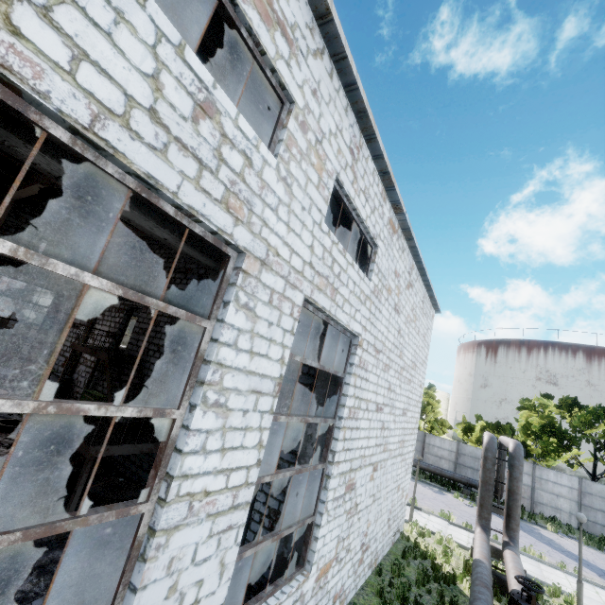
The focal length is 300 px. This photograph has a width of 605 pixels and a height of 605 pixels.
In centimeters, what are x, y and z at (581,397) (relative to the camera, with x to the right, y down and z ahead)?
(6539, 2224, 7081)

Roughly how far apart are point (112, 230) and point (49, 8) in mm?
17325

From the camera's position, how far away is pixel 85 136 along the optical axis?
7.82 feet

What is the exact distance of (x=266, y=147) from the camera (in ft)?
13.5

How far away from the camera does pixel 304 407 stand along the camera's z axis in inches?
336

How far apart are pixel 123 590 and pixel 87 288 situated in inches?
714

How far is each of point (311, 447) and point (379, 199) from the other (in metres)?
6.65

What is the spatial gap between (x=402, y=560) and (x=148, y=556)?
1251 centimetres

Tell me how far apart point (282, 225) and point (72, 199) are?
1590 cm

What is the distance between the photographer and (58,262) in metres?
2.39

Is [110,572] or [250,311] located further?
[110,572]

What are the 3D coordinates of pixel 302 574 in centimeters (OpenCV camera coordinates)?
(-1, 562, 625)

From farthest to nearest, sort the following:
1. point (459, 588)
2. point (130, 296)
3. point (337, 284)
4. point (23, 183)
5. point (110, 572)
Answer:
point (23, 183)
point (459, 588)
point (110, 572)
point (337, 284)
point (130, 296)

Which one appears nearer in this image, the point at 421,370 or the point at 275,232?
the point at 275,232

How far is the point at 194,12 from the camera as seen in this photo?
16.2 ft

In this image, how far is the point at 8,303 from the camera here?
30.0 metres

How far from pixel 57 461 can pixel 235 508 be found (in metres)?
10.4

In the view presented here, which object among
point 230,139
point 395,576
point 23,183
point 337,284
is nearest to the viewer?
point 230,139

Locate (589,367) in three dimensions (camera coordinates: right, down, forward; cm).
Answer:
(6823, 1540, 7194)

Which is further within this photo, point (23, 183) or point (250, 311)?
point (23, 183)

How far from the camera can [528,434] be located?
105 ft

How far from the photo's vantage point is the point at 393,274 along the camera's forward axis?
9656mm

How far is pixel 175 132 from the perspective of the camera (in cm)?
298
